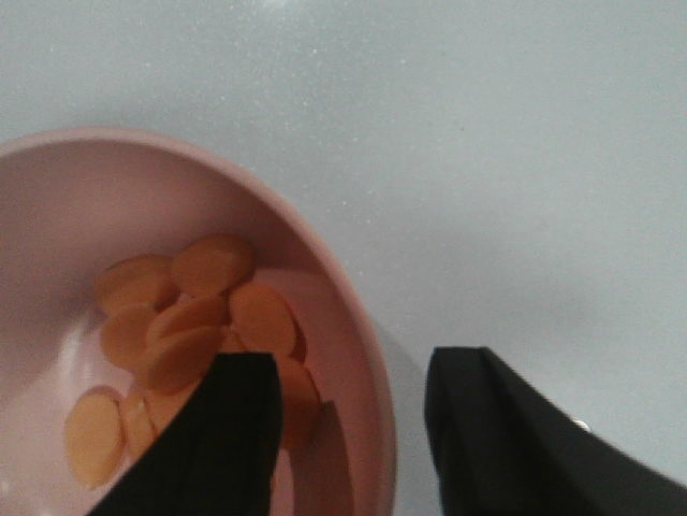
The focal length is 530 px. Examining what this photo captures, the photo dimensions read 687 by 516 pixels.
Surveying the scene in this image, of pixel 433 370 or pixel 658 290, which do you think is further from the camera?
pixel 658 290

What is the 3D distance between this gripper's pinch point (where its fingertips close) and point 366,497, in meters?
0.024

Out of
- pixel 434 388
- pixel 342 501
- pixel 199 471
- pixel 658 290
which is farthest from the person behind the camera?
pixel 658 290

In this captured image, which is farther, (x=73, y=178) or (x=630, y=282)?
(x=630, y=282)

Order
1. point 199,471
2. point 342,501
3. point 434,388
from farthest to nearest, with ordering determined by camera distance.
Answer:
point 342,501
point 434,388
point 199,471

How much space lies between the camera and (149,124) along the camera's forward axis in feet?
0.563

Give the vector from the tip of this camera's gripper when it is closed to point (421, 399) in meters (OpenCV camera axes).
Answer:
(0.021, 0.014, 0.042)

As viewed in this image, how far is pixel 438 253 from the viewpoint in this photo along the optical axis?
0.160 meters

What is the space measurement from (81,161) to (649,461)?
0.169 m

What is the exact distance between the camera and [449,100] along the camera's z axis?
0.162 metres

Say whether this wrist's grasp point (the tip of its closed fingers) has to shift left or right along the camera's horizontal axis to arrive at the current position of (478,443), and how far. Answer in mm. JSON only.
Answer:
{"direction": "right", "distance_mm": 21}

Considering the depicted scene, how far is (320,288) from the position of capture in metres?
0.134

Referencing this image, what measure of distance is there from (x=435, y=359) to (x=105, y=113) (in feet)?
0.439

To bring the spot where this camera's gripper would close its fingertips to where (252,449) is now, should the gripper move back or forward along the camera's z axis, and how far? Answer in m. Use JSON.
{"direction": "back", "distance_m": 0.028}

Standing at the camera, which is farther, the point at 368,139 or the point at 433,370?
the point at 368,139

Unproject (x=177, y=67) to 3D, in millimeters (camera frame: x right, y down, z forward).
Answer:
(-53, -58, 172)

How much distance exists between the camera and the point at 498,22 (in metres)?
0.162

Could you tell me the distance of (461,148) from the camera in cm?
16.1

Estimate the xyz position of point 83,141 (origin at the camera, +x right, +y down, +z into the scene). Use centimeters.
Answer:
(-5.8, -2.3, 11.9)

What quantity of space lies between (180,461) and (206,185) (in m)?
0.072

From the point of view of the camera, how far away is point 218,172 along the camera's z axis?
0.129m

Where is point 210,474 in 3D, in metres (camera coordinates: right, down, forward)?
(-0.019, 0.034, 0.078)

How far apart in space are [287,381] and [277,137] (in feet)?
0.245

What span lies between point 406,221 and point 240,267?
0.052 metres

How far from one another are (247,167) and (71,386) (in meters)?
0.082

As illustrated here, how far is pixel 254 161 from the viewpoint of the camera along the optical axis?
0.167 meters

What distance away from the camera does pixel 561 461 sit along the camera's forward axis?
74 mm
